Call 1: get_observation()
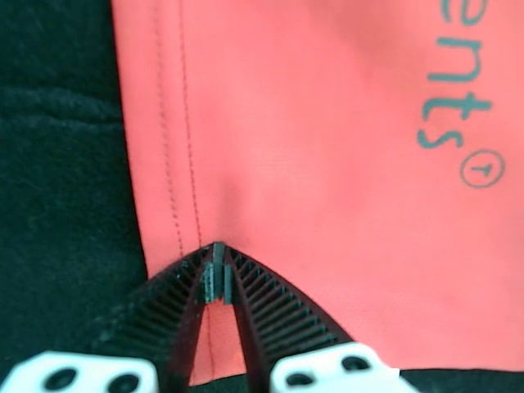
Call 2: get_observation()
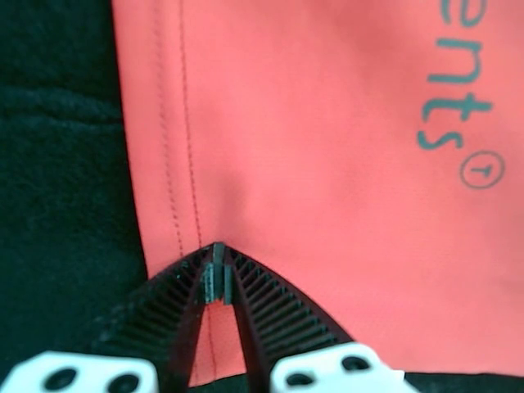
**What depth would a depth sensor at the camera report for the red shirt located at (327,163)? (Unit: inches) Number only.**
5.2

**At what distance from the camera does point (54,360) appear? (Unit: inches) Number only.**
2.9

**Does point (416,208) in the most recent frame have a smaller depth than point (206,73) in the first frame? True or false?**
false

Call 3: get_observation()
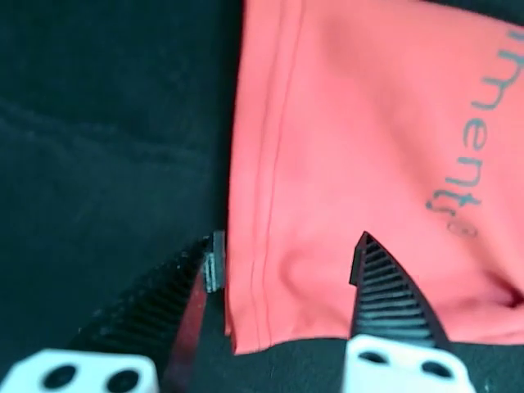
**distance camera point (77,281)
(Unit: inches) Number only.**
6.8

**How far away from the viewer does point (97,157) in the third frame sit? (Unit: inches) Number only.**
5.9

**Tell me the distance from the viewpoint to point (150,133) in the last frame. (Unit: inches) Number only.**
5.8

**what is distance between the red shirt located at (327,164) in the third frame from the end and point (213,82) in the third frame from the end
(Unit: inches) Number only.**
1.9

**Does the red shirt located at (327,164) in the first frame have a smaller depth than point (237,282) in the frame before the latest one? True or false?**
false

